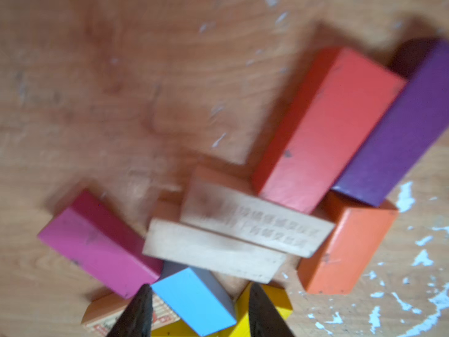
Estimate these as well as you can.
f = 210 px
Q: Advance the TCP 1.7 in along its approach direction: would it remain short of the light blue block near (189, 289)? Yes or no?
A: no
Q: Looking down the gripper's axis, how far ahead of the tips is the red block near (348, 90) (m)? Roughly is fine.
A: 0.02 m
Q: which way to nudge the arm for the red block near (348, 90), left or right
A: right
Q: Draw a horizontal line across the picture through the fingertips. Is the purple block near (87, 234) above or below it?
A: above
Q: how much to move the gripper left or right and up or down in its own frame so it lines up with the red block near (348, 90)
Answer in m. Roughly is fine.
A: right by 0.06 m, then up by 0.08 m
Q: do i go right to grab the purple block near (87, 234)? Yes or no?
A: no
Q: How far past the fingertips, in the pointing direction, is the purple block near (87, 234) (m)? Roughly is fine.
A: 0.02 m
